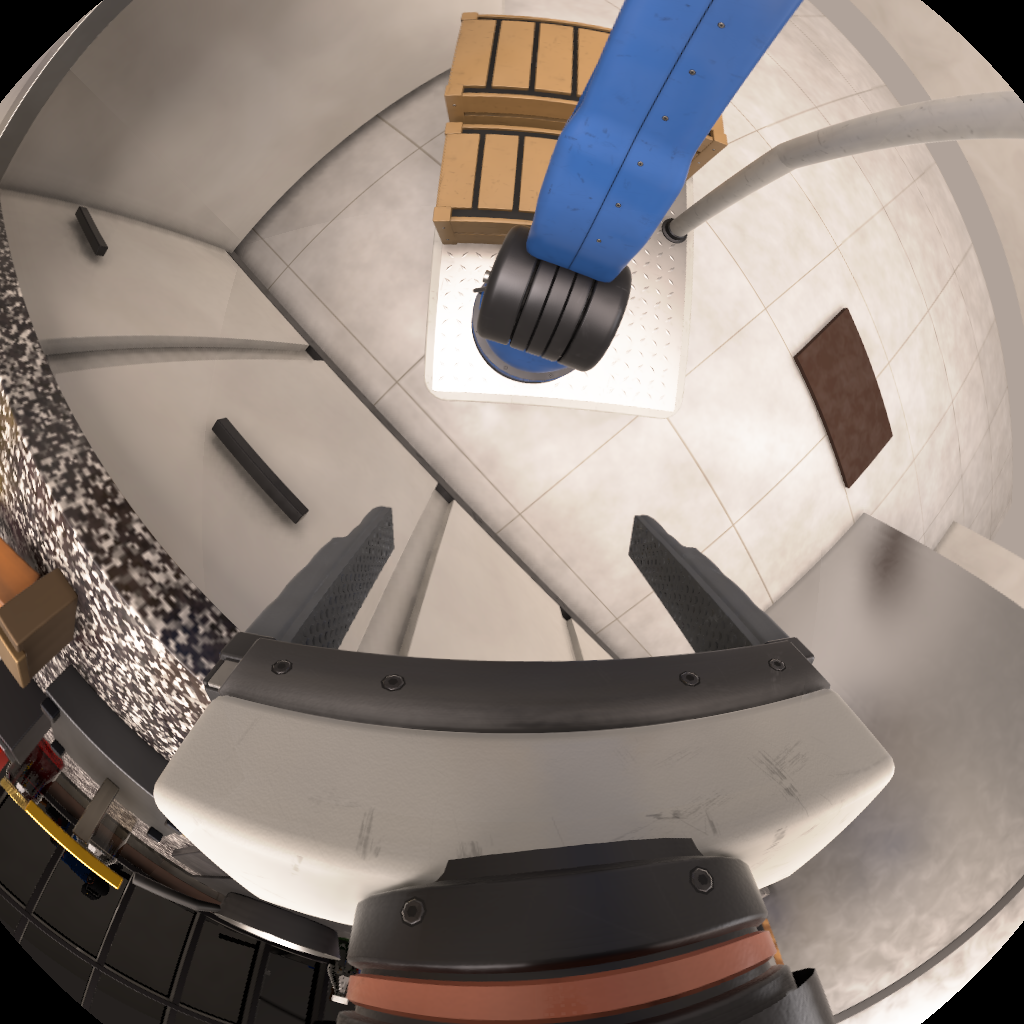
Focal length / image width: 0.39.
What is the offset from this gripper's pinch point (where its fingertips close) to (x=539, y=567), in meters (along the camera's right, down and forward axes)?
(0.082, 0.156, 0.969)

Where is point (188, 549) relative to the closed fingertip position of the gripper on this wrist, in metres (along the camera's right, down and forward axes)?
(-0.285, 0.022, 0.057)

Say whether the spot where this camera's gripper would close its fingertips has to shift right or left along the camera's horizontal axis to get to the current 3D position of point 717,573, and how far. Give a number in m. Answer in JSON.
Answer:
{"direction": "right", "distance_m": 0.080}

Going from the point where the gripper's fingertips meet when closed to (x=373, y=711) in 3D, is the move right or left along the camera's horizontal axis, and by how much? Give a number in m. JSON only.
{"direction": "left", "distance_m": 0.025}

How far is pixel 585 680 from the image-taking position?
7.1 centimetres

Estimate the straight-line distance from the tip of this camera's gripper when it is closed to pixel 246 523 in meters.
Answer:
0.315

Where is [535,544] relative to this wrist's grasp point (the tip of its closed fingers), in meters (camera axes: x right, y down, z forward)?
(0.068, 0.084, 0.943)

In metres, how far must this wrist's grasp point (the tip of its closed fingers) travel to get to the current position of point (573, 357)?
0.257

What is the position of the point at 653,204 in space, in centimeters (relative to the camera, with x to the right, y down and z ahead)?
(10.3, -22.5, 21.4)

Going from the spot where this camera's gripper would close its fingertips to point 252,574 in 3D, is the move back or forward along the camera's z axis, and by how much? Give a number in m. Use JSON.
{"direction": "forward", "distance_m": 0.111}

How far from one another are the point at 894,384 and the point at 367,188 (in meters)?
1.987

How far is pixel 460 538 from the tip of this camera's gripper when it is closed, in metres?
0.661

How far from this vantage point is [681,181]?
19.0cm

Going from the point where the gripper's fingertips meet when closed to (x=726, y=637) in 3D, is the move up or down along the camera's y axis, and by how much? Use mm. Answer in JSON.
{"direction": "down", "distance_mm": 30}

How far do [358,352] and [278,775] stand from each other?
1083 mm

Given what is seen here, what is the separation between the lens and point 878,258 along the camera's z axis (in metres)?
0.823

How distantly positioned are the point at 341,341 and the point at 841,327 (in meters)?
1.591

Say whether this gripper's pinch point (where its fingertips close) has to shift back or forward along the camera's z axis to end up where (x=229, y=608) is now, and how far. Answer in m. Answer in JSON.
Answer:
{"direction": "forward", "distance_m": 0.063}

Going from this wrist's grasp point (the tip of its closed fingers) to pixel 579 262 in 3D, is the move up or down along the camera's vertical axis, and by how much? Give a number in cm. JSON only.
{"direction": "up", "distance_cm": 23.5}

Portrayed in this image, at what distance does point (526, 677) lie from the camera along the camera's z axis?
0.071 meters
